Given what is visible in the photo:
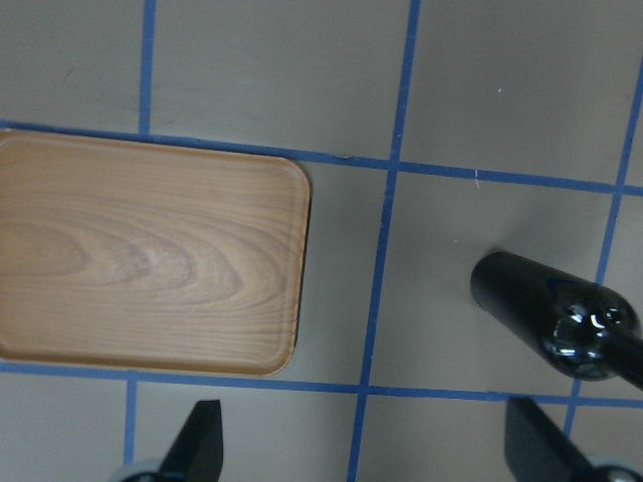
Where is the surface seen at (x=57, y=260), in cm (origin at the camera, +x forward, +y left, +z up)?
(45.1, 26.0, -2.0)

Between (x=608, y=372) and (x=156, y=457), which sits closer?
(x=608, y=372)

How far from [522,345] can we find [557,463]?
0.43 m

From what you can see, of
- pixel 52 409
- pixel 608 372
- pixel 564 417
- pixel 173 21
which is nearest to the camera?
pixel 608 372

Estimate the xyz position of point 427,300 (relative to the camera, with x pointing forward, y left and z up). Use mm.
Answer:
(491, -107, -64)

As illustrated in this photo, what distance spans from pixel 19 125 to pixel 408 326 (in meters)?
0.43

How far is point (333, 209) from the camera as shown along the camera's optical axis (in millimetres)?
466

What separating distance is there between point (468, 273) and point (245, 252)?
0.765ft

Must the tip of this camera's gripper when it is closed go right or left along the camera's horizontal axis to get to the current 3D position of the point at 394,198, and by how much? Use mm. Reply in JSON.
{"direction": "right", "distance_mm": 57}

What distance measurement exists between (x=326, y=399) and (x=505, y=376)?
0.20 metres

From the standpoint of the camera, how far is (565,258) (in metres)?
0.50

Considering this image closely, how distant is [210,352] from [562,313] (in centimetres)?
32.9

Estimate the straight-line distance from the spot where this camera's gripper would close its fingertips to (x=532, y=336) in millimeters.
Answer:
250

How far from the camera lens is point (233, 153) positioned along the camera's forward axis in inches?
17.47

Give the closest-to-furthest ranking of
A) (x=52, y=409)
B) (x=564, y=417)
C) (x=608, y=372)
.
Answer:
(x=608, y=372) < (x=52, y=409) < (x=564, y=417)

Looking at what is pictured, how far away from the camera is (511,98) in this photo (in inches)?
18.19

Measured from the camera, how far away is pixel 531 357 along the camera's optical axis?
1.681ft

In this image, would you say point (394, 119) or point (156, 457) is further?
point (156, 457)

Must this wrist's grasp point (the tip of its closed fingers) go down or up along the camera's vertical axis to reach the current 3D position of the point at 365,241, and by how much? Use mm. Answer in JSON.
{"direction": "up", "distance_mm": 57}

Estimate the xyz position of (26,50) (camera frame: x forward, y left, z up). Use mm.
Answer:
(420, 272, 172)

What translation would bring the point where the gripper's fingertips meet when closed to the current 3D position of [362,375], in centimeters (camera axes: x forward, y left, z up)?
(33.8, -2.7, -8.6)

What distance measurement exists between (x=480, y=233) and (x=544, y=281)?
113mm

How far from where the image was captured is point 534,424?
0.13 m

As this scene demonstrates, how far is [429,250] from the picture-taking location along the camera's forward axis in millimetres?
482

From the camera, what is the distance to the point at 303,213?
459 millimetres

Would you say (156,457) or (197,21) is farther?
(156,457)

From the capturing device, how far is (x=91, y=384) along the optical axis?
47.6cm
